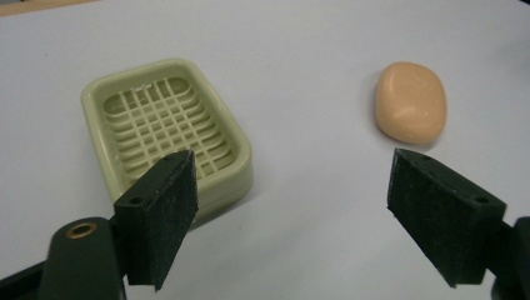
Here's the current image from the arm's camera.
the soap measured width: 5.8 centimetres.
